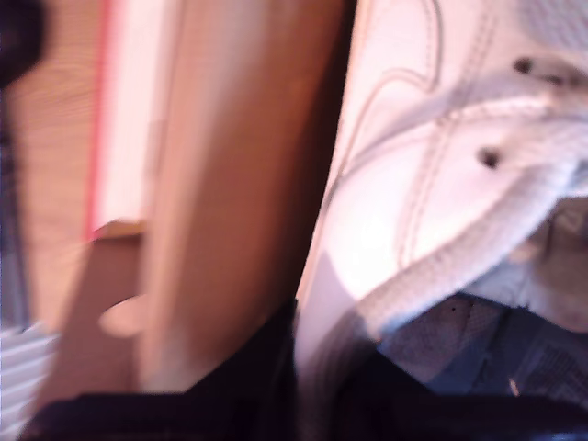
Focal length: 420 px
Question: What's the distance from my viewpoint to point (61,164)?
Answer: Seen from the camera, point (61,164) lies at a depth of 44.2 cm.

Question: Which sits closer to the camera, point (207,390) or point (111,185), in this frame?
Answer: When point (207,390) and point (111,185) are compared by distance to the camera, the closer is point (207,390).

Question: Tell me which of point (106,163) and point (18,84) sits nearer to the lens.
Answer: Between point (106,163) and point (18,84), the one more in the foreground is point (106,163).

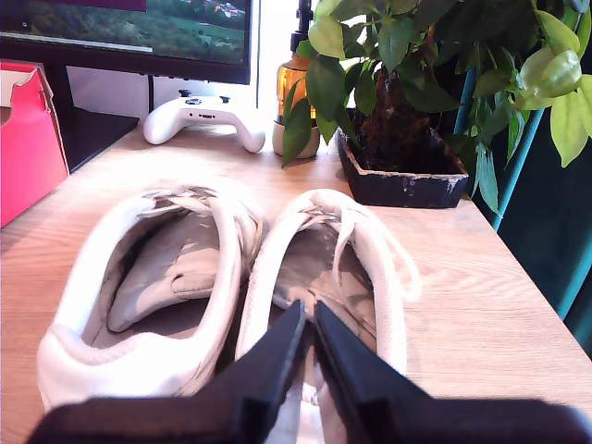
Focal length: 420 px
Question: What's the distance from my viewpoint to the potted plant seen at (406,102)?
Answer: Seen from the camera, the potted plant seen at (406,102) lies at a depth of 45.6 cm.

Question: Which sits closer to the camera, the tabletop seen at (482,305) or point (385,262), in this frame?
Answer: When the tabletop seen at (482,305) and point (385,262) are compared by distance to the camera, the closer is point (385,262).

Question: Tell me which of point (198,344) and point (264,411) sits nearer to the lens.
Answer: Between point (198,344) and point (264,411), the one more in the foreground is point (264,411).

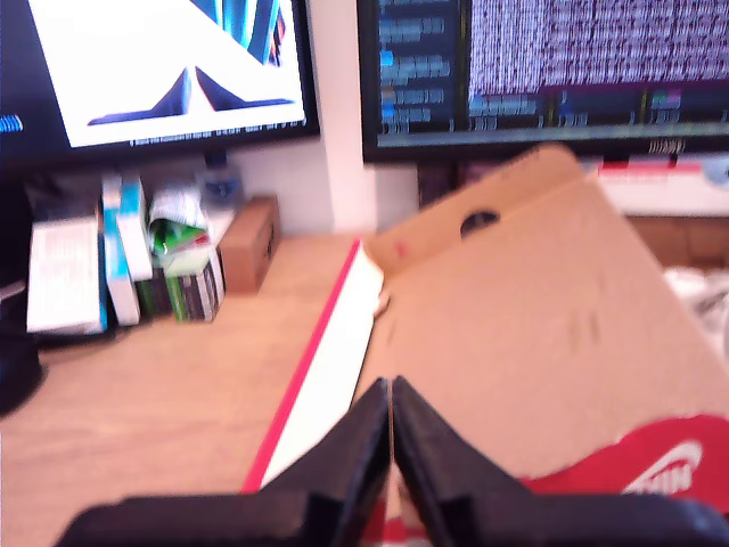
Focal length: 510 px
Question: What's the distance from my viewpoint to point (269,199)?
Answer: Seen from the camera, point (269,199) lies at a depth of 59.7 cm.

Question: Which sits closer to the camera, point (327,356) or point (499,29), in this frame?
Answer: When point (327,356) and point (499,29) are compared by distance to the camera, the closer is point (327,356).

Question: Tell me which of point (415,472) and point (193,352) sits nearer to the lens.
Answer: Between point (415,472) and point (193,352), the one more in the foreground is point (415,472).

